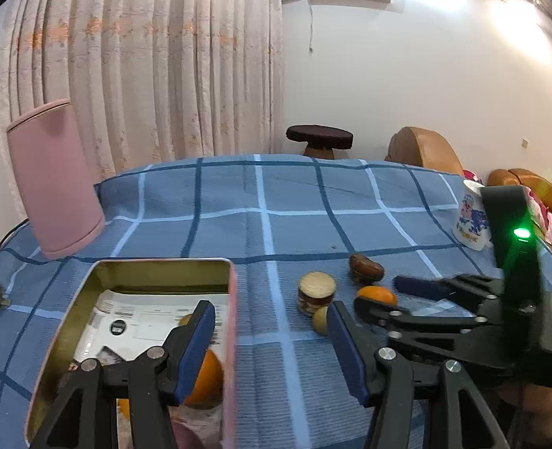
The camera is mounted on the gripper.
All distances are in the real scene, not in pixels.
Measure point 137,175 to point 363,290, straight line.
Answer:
approximately 39.9 centimeters
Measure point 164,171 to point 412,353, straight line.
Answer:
approximately 42.4 centimeters
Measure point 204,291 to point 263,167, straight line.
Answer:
approximately 25.0 centimeters
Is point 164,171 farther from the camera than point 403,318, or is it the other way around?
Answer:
point 164,171
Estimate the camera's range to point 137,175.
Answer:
approximately 37.4 centimeters
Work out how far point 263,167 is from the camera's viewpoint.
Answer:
approximately 40.7 centimeters
